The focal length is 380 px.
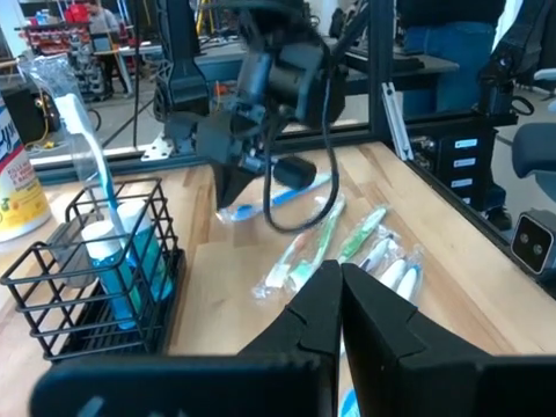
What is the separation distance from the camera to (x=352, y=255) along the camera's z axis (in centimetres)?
40.6

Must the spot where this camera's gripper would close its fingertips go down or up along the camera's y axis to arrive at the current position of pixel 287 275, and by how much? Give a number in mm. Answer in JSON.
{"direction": "down", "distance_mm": 48}

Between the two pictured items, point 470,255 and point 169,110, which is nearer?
point 470,255

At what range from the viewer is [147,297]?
0.33 m

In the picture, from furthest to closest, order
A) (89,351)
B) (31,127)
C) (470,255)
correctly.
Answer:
1. (31,127)
2. (470,255)
3. (89,351)

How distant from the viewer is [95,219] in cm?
32.8

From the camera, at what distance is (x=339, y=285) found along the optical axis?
8.8cm

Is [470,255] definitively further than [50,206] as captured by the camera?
No

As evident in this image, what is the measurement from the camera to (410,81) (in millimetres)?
908

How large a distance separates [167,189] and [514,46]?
66.6cm

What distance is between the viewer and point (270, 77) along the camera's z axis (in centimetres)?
39.0

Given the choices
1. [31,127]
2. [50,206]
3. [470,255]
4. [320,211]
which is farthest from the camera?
[31,127]

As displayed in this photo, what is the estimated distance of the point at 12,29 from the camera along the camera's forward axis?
4.23m

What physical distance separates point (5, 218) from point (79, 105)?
308 millimetres

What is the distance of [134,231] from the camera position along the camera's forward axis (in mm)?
295

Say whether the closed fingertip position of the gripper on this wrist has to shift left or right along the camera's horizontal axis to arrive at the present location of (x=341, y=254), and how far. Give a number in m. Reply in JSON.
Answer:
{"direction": "right", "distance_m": 0.052}

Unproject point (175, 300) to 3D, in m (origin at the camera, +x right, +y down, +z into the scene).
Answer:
(-0.099, 0.090, 0.371)

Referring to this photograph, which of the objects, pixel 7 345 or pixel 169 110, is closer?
pixel 7 345

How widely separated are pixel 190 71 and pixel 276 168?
0.29 metres

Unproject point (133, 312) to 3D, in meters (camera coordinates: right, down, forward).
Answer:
(-0.101, 0.073, 0.272)

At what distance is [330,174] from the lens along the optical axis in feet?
2.04

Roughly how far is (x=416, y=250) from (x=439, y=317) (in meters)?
0.10

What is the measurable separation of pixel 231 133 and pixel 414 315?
13.34 inches

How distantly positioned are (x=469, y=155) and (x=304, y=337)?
786mm

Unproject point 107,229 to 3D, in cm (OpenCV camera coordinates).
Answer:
(-12.9, 1.6, 29.4)

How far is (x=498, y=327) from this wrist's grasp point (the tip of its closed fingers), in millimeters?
260

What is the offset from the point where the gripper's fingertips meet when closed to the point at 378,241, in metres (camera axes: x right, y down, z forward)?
(0.097, 0.018, 0.314)
